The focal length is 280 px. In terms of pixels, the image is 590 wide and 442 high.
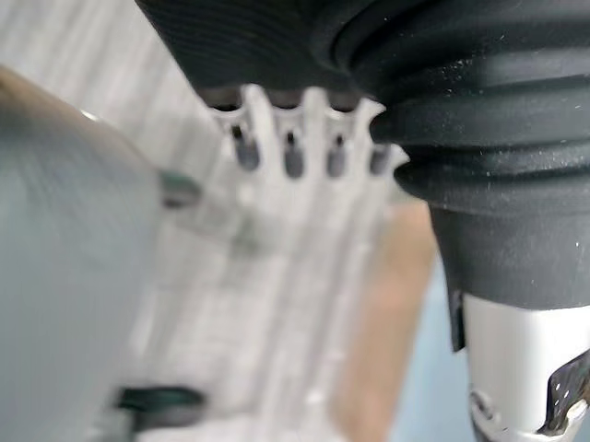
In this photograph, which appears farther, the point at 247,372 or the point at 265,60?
the point at 247,372

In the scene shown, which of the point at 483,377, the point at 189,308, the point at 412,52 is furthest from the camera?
the point at 189,308

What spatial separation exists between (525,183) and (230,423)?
662 mm

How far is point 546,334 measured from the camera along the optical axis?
6.2 cm

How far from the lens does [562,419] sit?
68mm

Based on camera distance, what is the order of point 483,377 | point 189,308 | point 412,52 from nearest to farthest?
point 412,52 < point 483,377 < point 189,308

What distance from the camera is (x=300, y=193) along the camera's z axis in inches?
23.46

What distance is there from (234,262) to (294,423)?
375 mm

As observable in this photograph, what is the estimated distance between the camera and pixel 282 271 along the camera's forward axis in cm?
58.5

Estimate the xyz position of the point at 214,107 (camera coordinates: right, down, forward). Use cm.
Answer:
(-3.6, -4.9, 11.2)

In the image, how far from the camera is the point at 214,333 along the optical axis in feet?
1.762

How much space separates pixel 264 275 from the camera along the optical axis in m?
0.571

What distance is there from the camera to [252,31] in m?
0.068

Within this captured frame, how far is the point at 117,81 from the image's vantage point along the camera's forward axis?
47.3 centimetres

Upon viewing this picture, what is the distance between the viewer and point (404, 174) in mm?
70

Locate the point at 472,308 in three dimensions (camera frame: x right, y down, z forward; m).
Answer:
(0.045, 0.021, 0.074)

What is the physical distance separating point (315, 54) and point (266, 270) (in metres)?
0.528

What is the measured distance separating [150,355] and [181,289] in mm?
125

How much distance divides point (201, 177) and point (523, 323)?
53.1 centimetres

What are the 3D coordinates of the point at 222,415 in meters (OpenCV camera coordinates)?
(-0.158, 0.366, 0.545)

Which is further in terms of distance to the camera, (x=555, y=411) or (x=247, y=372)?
(x=247, y=372)

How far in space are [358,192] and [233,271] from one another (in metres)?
0.329

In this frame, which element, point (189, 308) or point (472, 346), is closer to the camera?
point (472, 346)
